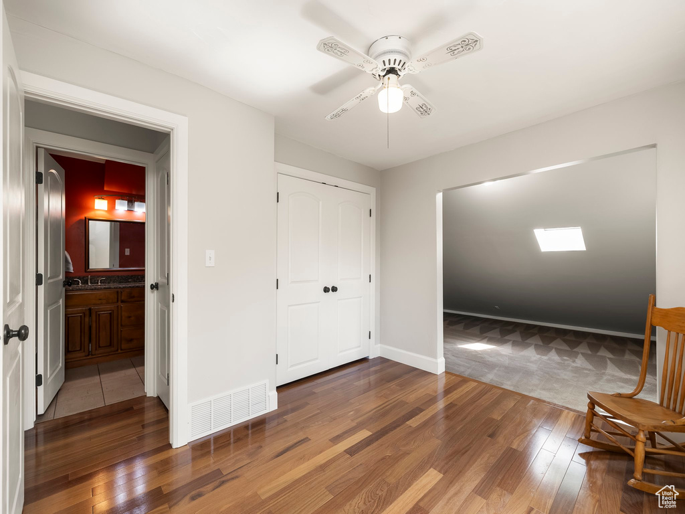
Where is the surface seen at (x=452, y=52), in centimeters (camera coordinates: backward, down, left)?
(-137, -91, -49)

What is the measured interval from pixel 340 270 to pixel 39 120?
2.78m

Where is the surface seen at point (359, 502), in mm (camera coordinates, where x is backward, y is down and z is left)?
(-1606, 1284, -89)

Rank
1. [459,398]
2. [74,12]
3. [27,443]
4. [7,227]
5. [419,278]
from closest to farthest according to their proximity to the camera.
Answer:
[7,227] → [74,12] → [27,443] → [459,398] → [419,278]

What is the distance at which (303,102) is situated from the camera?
2.34 m

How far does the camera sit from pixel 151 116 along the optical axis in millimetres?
1949

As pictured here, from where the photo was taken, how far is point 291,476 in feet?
5.89

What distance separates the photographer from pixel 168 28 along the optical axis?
1599 millimetres

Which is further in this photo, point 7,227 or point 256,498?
point 256,498

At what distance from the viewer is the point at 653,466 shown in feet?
6.14

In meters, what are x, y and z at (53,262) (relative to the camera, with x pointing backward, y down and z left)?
(-2.62, 0.05, 2.47)

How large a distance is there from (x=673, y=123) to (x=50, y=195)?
15.4 ft

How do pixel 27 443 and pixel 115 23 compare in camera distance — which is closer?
pixel 115 23

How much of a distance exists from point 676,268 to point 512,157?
1411mm

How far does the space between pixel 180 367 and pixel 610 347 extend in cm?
586

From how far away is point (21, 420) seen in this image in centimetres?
150

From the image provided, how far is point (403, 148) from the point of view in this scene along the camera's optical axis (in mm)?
3221

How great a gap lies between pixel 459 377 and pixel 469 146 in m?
2.41

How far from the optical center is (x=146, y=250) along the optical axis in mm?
2834

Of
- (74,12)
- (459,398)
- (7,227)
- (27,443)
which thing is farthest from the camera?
(459,398)

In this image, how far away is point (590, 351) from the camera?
4.48 metres

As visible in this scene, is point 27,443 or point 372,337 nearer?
point 27,443

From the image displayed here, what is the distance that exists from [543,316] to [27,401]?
7.21 meters
